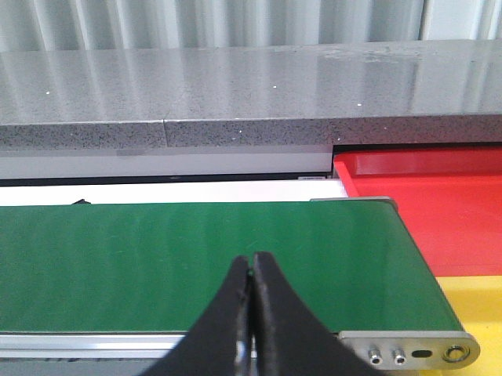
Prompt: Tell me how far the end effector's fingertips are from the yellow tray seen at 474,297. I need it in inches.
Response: About 10.6 inches straight-line.

